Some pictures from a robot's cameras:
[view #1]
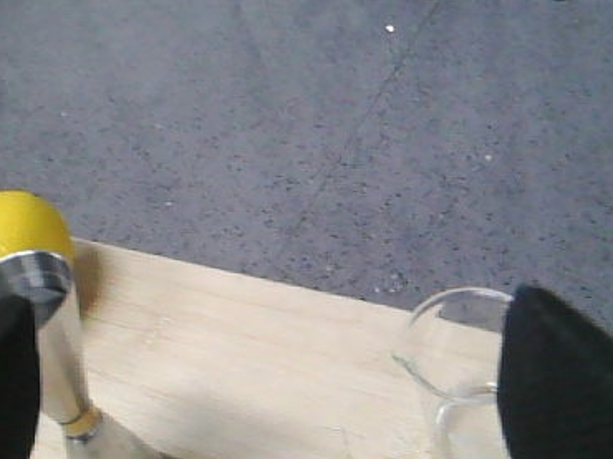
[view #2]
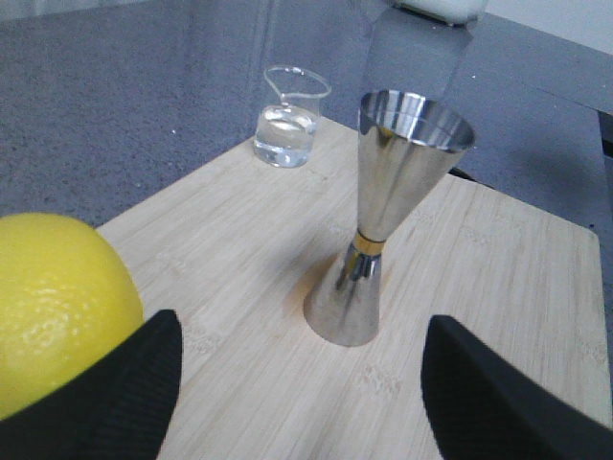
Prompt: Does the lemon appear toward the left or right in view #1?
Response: Left.

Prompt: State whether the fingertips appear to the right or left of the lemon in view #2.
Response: Right.

